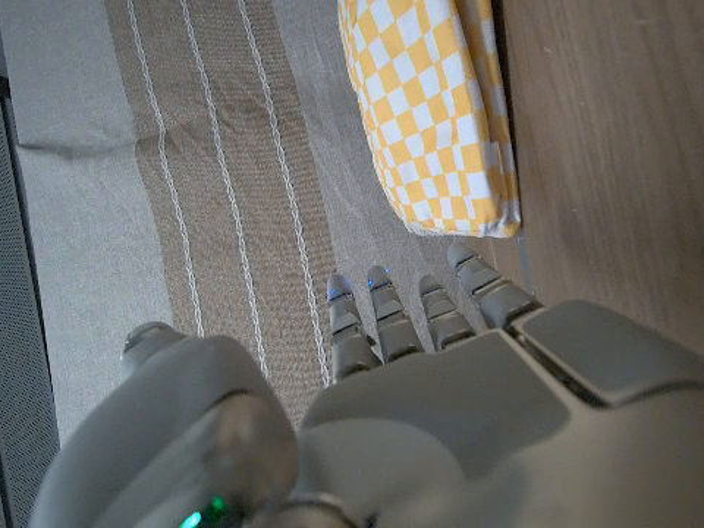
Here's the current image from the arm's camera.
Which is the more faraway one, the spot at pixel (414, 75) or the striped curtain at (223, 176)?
The striped curtain at (223, 176)

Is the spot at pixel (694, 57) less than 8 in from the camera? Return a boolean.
True

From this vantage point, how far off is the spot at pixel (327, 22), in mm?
About 586 mm

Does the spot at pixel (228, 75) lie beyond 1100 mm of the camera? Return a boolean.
False

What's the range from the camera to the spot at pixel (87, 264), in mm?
About 649 mm

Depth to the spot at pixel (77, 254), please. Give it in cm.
About 65 cm

